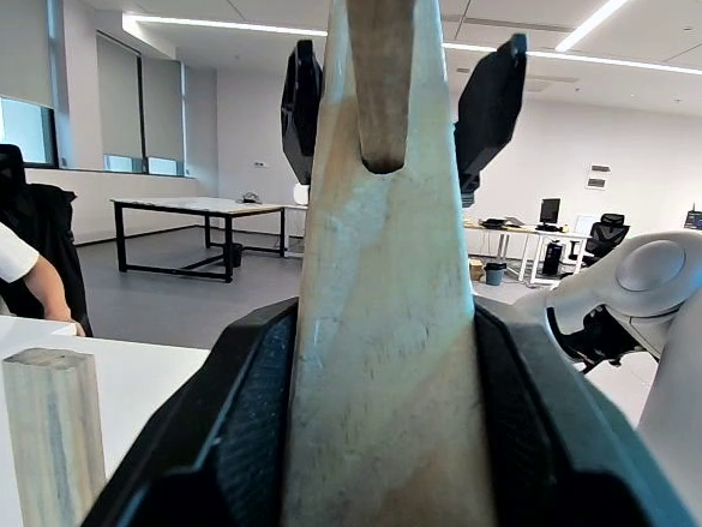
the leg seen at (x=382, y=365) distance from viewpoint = 2.9 inches
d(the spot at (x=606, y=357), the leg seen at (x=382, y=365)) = 13.0 inches
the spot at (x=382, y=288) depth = 3.1 inches
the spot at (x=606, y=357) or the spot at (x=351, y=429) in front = The spot at (x=351, y=429)
